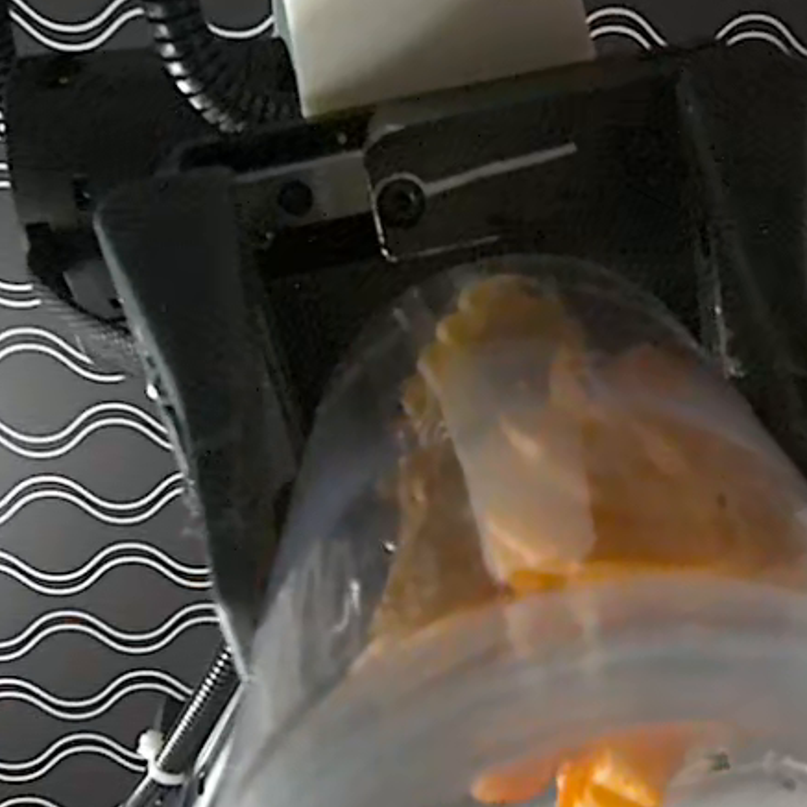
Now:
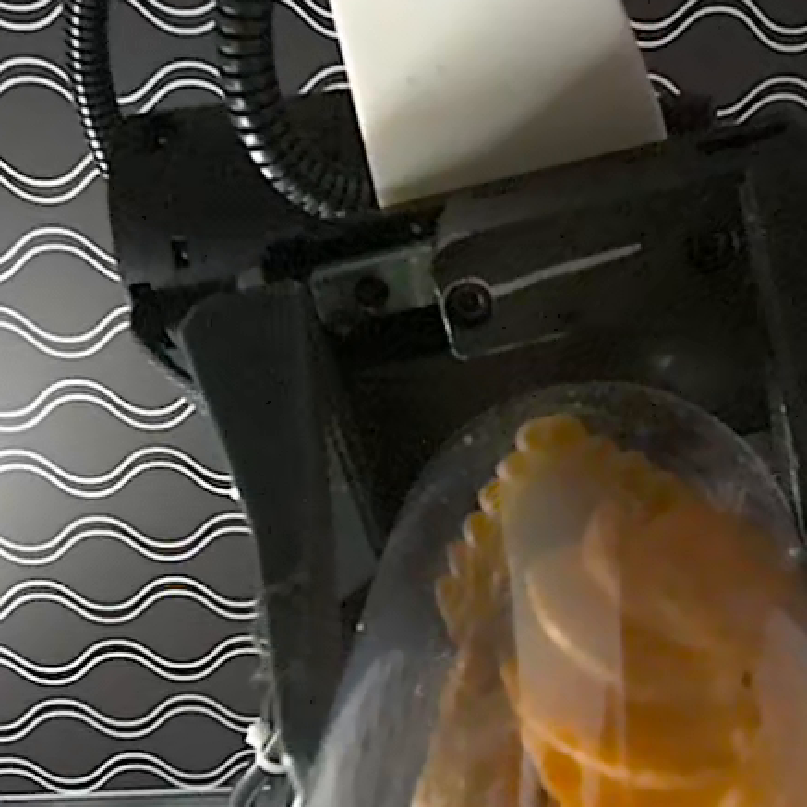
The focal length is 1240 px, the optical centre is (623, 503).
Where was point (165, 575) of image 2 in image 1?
[55, 609]
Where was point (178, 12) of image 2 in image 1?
[63, 28]
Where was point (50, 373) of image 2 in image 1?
out of view
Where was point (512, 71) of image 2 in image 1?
moved
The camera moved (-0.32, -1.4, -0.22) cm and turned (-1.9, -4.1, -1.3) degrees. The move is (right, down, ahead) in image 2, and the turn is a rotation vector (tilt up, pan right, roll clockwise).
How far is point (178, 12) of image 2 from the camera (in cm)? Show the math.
Match in image 1: (63, 28)
Lens distortion: small, but non-square pixels can throw off triangulation
Depth: about 62.7 cm
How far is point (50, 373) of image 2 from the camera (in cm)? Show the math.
Match in image 1: out of view, so can't triangulate
Depth: about 69.6 cm
